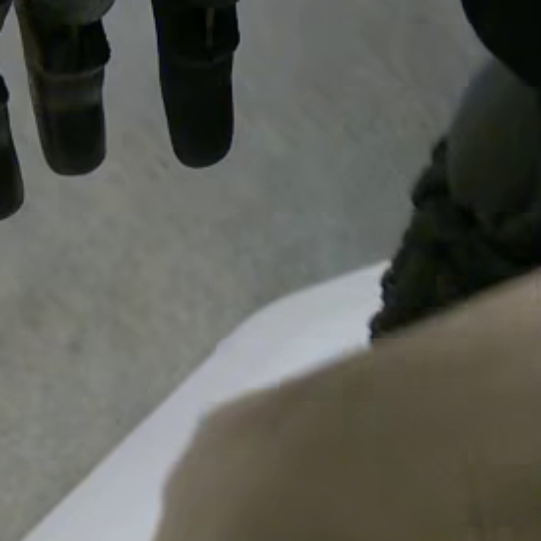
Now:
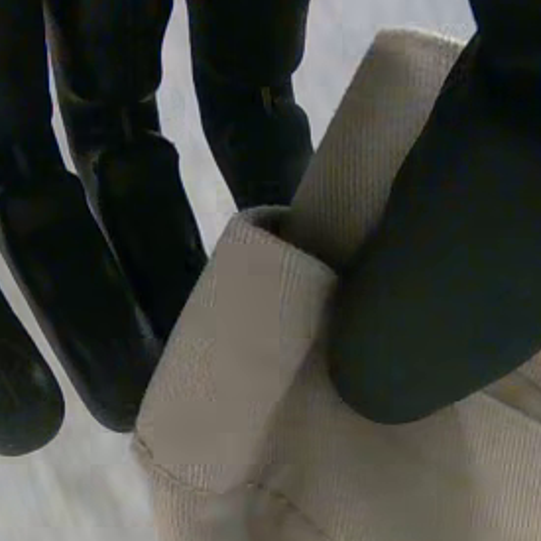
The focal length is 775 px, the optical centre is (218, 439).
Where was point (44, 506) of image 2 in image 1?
out of view
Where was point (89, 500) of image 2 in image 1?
out of view
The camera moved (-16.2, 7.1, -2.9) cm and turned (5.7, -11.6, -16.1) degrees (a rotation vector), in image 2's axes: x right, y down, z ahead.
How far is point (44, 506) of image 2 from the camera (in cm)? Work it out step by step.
Same point in image 1: out of view, so can't triangulate
Depth ≈ 63.6 cm
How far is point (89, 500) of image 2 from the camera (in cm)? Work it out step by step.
Same point in image 1: out of view, so can't triangulate
Depth ≈ 65.5 cm
